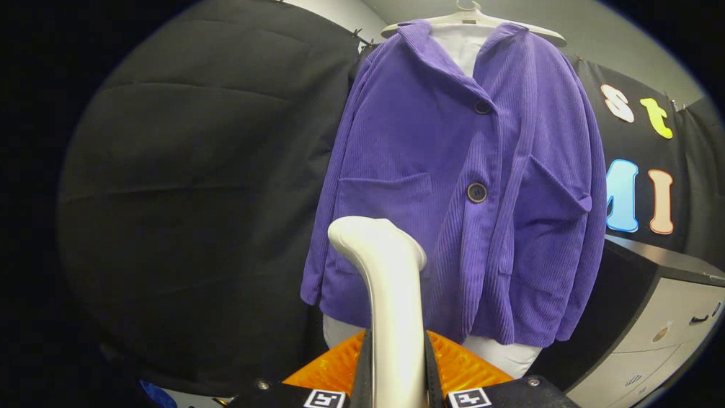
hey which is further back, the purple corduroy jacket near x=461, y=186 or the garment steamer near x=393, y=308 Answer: purple corduroy jacket
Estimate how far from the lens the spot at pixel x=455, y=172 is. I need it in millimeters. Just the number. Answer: 246
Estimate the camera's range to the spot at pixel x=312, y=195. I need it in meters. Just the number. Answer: 0.842
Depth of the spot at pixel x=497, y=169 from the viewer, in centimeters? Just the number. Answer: 21.5
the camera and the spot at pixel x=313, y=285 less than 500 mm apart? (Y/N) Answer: Y
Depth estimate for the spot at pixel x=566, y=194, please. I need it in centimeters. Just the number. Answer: 18.0
